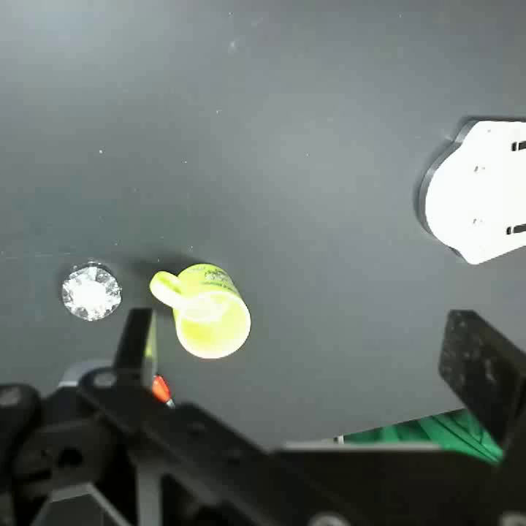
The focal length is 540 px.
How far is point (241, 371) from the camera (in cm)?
76.1
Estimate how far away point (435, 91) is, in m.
0.663
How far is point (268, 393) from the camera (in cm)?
78.2
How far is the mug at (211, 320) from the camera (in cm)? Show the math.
Physical span: about 12.1 cm
Opposite edges: (182, 269), (230, 354)
Span in pixels = sqrt((230 - 182)^2 + (354 - 269)^2) = 98 px
Depth = focal length * physical span / span in pixels = 540 * 12.1 / 98 = 66.7 cm
